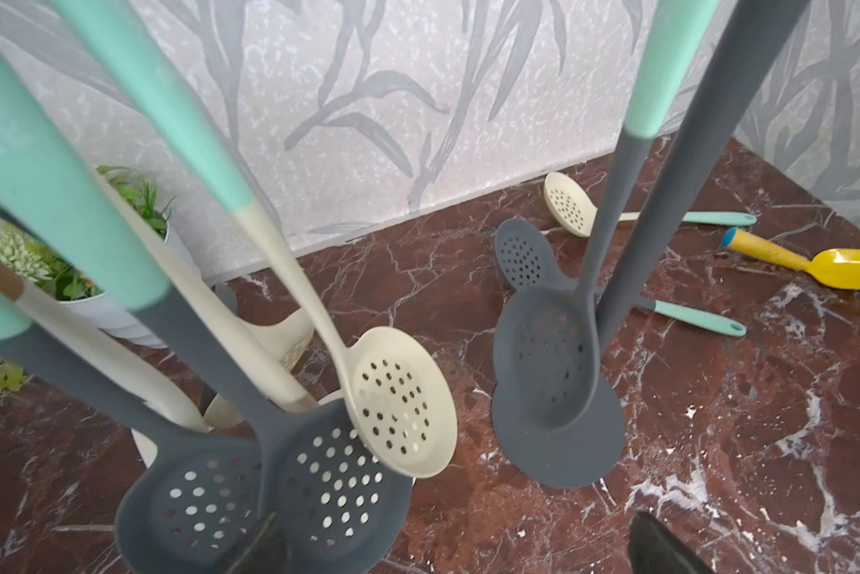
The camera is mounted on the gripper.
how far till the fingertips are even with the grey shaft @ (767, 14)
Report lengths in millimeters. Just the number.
87
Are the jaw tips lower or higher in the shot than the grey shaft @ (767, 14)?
lower
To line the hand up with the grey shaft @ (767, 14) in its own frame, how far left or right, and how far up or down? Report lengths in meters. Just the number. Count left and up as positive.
(-0.099, 0.117)
